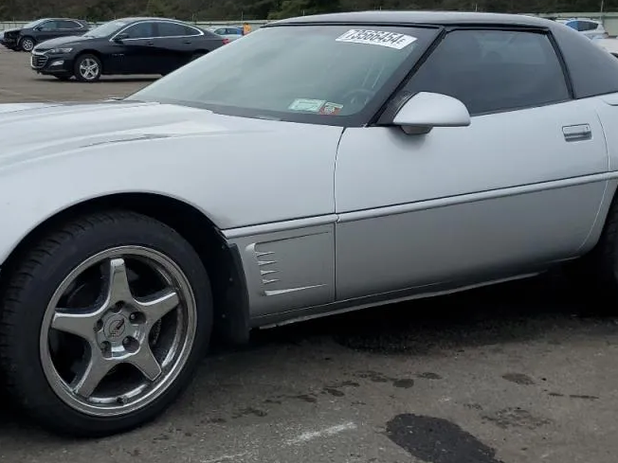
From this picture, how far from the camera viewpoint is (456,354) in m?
4.00

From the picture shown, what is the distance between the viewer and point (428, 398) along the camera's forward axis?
352 cm

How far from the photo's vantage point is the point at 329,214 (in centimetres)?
344

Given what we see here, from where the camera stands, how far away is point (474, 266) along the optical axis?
394 centimetres

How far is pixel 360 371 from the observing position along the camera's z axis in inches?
148

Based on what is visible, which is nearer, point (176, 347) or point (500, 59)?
point (176, 347)

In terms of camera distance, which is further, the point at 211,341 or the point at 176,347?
the point at 211,341

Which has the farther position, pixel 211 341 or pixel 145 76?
pixel 145 76

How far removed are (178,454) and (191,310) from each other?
46 cm

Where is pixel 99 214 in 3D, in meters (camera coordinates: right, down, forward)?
(-0.62, -0.05, 3.01)

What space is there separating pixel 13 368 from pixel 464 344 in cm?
196

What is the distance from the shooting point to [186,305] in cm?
318

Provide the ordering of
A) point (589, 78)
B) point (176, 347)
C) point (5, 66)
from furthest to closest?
point (5, 66), point (589, 78), point (176, 347)

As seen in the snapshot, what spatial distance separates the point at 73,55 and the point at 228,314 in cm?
1908

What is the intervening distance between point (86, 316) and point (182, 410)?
0.54 meters

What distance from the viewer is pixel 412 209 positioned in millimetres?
3650

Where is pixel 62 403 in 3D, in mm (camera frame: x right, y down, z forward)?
(-718, 502, 2930)

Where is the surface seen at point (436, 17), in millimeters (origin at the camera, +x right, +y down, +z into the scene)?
(517, -876, 4240)

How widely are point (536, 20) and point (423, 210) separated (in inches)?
53.0

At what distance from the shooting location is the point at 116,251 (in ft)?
9.78

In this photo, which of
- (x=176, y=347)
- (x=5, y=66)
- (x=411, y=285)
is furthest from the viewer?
(x=5, y=66)

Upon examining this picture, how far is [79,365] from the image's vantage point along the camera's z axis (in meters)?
3.01

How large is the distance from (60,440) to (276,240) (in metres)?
0.93
